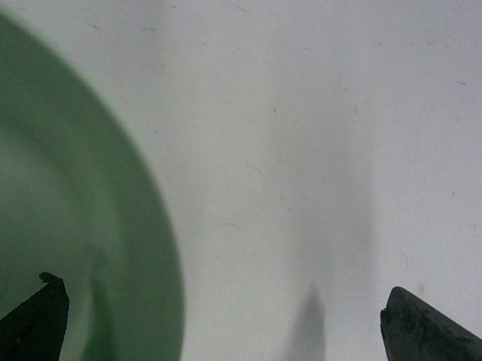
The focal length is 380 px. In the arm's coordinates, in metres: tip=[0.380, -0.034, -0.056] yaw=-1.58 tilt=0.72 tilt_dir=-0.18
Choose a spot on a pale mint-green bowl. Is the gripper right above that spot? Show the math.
Pale mint-green bowl: at (12, 179)
Where the gripper would land: (217, 292)
Gap right in the image ≈ -0.055 m
Gap up in the image ≈ 0.027 m
Image right, in the arm's axes = (cos(yaw), sin(yaw)) = (cos(-1.58), sin(-1.58)) = (-0.009, -1.000)
Image up, in the arm's axes = (-sin(yaw), cos(yaw)) = (1.000, -0.009)
Move = gap right × image right + gap up × image up = -0.055 × (-0.009, -1.000) + 0.027 × (1.000, -0.009) = (0.027, 0.055) m
Goal = tip + move = (0.380, -0.034) + (0.027, 0.055) = (0.407, 0.021) m
Length of the move = √(0.027² + 0.055²) = 0.061 m
Lined up (within 0.02 m)? 0.061 ≥ 0.02, so no
